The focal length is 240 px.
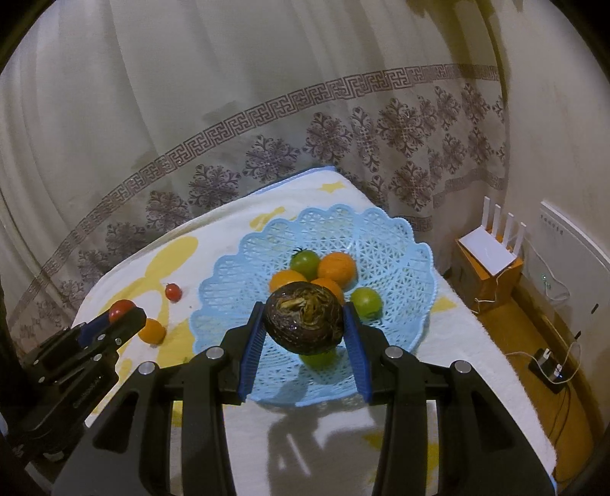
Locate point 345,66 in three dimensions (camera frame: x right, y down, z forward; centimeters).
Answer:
(8.5, -36.5, 35.6)

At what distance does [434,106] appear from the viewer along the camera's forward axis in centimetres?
50.1

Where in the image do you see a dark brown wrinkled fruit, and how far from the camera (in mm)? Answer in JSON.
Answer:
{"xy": [303, 319], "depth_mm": 104}

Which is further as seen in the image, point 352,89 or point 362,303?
point 352,89

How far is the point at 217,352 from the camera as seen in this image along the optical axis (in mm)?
76

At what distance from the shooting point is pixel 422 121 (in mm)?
436

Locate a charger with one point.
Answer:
(549,363)

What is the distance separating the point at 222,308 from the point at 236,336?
0.144 metres

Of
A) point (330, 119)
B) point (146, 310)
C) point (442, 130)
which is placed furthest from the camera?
point (442, 130)

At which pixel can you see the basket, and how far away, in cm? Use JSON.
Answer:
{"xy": [400, 244], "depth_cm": 20.5}

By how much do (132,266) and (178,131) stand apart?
346 millimetres

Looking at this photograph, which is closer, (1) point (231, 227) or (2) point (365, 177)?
(1) point (231, 227)

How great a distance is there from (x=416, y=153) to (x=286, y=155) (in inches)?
12.47

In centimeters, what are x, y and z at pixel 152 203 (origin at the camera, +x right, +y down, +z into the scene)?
(-39.8, -12.2, 52.2)

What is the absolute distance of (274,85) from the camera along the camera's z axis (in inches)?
16.81

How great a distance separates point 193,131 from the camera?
17.61 inches

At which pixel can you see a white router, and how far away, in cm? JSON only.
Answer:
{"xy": [492, 252], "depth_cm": 66.4}

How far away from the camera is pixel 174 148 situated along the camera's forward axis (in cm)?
45.4

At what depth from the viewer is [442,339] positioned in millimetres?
160

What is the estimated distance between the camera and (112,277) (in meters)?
0.473

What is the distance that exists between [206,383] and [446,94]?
81.5 centimetres
